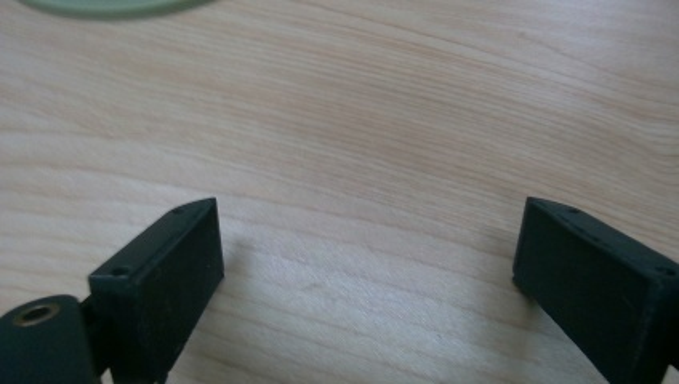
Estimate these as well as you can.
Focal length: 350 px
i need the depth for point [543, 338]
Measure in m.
0.093
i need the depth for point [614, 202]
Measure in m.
0.111
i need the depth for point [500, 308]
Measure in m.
0.096
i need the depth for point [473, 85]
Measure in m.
0.133
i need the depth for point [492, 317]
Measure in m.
0.095
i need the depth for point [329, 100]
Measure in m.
0.129
